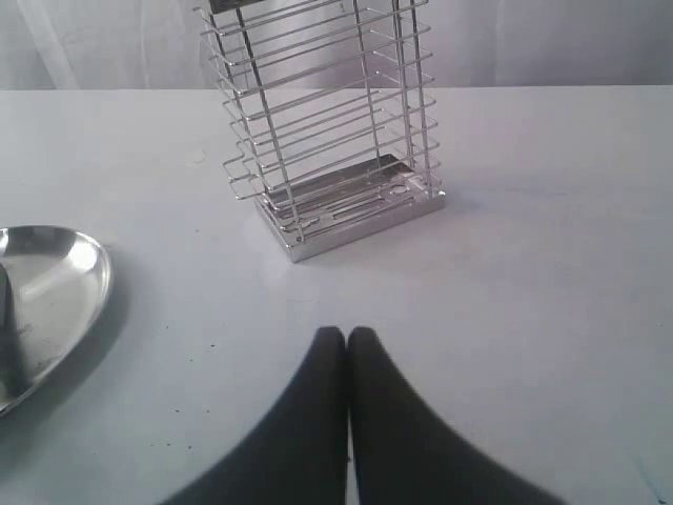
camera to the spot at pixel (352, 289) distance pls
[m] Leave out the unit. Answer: 0.406
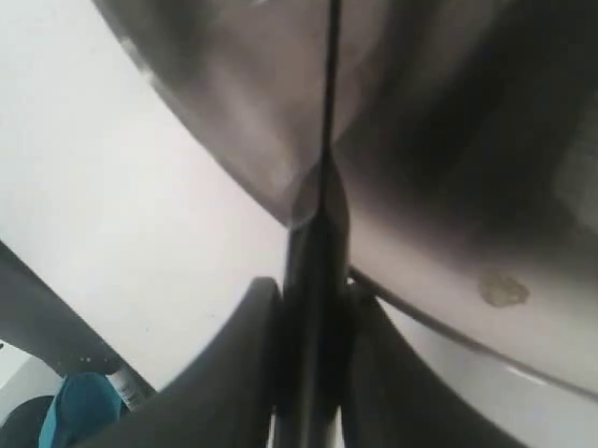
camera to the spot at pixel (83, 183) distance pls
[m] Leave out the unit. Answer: 0.159
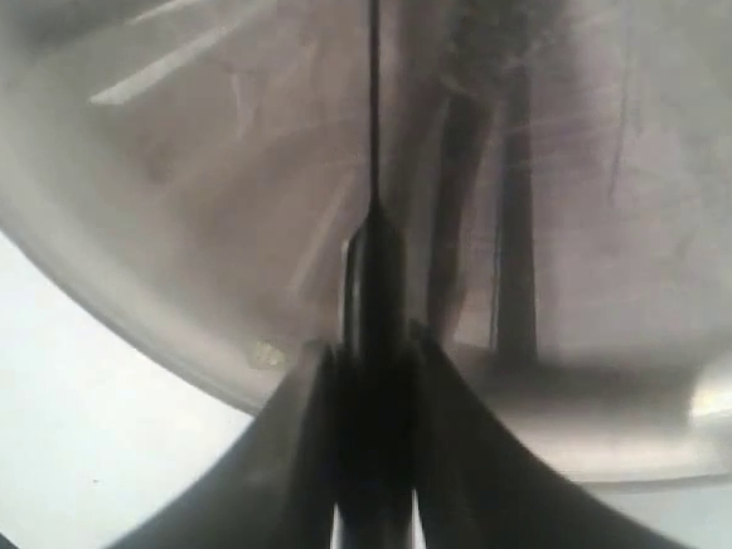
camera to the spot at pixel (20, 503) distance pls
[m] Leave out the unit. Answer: 0.217
